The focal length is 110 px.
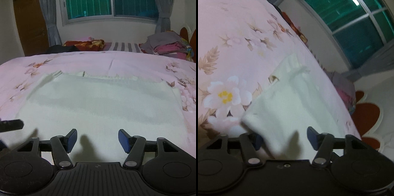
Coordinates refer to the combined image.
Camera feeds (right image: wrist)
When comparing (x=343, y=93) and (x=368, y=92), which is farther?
(x=368, y=92)

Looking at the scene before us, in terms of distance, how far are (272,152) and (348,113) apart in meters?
0.577

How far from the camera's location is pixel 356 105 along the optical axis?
1.582m

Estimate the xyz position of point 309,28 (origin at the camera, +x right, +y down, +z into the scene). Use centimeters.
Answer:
(23.7, -112.4, 152.3)

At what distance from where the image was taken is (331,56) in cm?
172.1

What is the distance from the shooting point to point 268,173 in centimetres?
4.7

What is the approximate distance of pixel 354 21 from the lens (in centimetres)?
131.6

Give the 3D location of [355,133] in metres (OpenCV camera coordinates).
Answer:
(0.402, 0.231, 0.629)

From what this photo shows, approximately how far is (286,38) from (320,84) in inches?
6.98

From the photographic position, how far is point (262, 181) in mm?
41

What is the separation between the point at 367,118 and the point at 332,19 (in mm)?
1596

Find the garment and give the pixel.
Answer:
[290, 102]

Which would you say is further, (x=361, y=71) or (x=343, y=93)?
(x=361, y=71)

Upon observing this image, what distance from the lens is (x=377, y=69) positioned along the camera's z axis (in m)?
1.533

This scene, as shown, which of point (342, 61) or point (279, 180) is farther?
point (342, 61)

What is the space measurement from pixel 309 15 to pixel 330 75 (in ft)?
3.383

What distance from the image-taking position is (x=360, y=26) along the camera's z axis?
1343 mm

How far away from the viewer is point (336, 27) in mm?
1462
